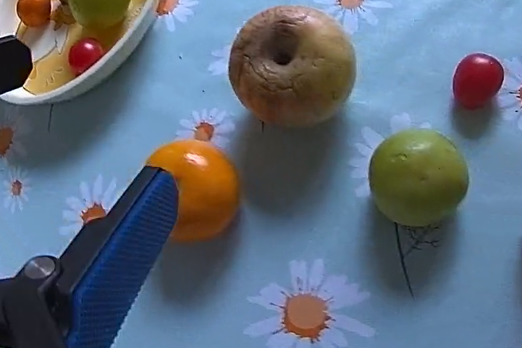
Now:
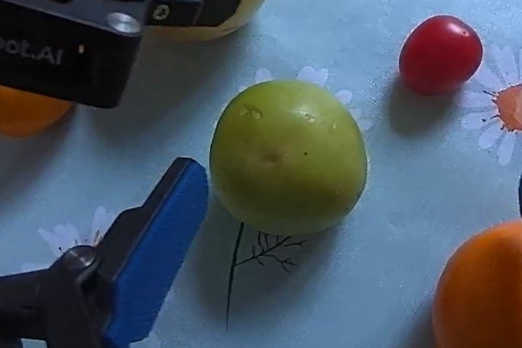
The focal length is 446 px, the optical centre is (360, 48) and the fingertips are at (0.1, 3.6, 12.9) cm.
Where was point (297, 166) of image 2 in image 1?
[437, 177]
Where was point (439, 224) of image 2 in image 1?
[513, 184]
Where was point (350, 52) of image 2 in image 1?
[417, 96]
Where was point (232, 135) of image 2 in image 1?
[391, 175]
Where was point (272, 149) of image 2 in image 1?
[421, 173]
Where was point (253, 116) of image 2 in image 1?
[401, 159]
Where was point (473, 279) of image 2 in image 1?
out of view
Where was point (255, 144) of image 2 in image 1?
[410, 174]
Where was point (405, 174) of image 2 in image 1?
[481, 161]
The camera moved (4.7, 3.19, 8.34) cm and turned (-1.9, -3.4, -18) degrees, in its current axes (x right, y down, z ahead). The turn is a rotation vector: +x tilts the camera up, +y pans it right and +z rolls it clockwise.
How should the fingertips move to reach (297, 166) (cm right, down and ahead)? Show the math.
Same point in image 1: (437, 177)
Lens distortion: small
With the camera's turn undone = (437, 177) rotated by (1.9, 3.4, 18) degrees = (422, 184)
Parallax in x = 422 - 297 = 125 px
Pixels from centre = 422 - 360 = 62 px
Depth = (focal length · move right - pixels from centre · move ahead) / parallax = (446 · 4.7 - 62 · 8.34) / 125 = (2096.2 - 517.08) / 125 = 1579.12 / 125 = 12.6 cm
Right of the camera = (x - centre x) · depth / focal length = (297 - 360) · 12.6 / 446 = -1.8 cm
Down from the camera = (y - centre y) · depth / focal length = (166 - 48) · 12.6 / 446 = 3.3 cm
Offset = (right, down, depth) - fingertips = (-1.8, 3.3, 12.6) - (0.1, 3.6, 12.9) = (-1.9, -0.3, -0.3) cm
Would closing now pinch that exact spot? yes
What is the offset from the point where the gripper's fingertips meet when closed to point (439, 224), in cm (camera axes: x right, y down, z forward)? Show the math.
Same point in image 1: (513, 184)
Lens distortion: too large to triangulate
Estimated depth ≈ 15.6 cm
Right of the camera ≈ 3.0 cm
Down from the camera ≈ 6.6 cm
Offset = (right, down, depth) - fingertips = (3.0, 6.6, 15.6) - (0.1, 3.6, 12.9) = (2.9, 3.0, 2.7) cm
Would closing now pinch that exact spot? no
